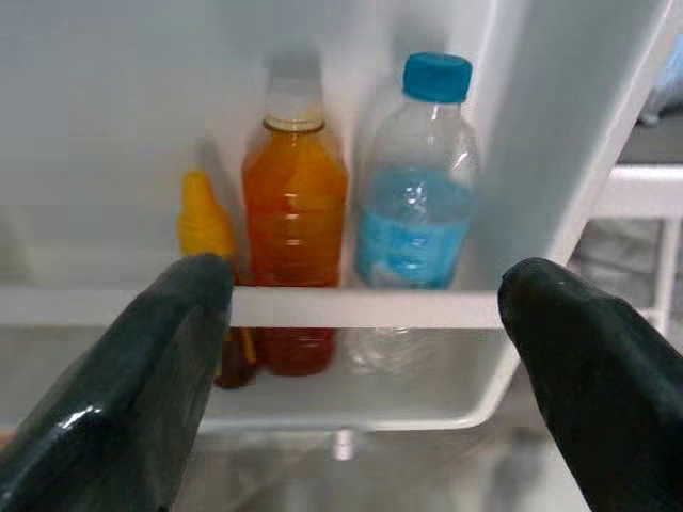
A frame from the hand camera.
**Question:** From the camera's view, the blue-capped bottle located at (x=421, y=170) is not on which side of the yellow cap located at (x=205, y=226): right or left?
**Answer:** left

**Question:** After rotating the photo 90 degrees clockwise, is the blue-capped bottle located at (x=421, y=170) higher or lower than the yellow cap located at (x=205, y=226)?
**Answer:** lower

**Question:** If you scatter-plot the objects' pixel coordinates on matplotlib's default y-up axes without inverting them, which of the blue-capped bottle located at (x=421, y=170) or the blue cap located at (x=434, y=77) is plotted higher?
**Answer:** the blue-capped bottle

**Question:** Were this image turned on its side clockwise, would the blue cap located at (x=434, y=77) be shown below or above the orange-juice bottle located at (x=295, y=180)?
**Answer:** below

